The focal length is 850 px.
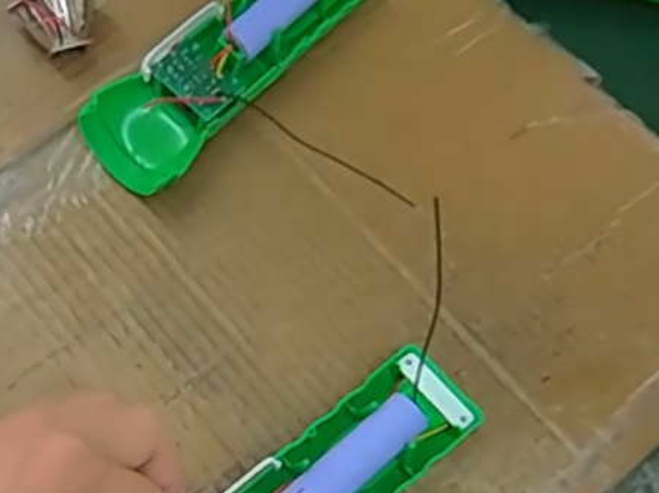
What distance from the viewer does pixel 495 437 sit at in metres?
0.352

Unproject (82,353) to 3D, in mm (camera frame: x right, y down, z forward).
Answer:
(-103, 44, 344)

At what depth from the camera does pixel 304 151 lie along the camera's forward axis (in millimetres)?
392

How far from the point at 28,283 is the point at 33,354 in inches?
1.26

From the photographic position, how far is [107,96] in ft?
1.196

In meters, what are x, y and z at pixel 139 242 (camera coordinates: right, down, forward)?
(-0.083, -0.002, 0.369)

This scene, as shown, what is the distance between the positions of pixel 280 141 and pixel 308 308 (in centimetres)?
8.1

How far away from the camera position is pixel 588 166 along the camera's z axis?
400mm

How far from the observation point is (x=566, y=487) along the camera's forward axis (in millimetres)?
348

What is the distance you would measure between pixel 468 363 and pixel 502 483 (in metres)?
0.050

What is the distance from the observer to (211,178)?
0.388m

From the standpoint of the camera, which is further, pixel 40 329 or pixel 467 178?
pixel 467 178

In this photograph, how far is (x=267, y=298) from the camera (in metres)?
0.366

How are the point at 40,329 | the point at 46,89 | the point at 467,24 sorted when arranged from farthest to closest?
the point at 467,24, the point at 46,89, the point at 40,329

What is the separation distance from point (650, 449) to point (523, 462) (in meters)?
0.050

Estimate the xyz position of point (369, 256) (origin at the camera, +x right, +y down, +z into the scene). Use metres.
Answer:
(0.016, 0.005, 0.375)

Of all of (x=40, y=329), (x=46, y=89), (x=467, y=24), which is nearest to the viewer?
(x=40, y=329)

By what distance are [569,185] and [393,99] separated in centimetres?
8.7

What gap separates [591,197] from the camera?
0.394 metres

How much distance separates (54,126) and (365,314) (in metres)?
0.162

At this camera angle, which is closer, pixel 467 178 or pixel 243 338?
pixel 243 338

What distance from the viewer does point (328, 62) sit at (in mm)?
418
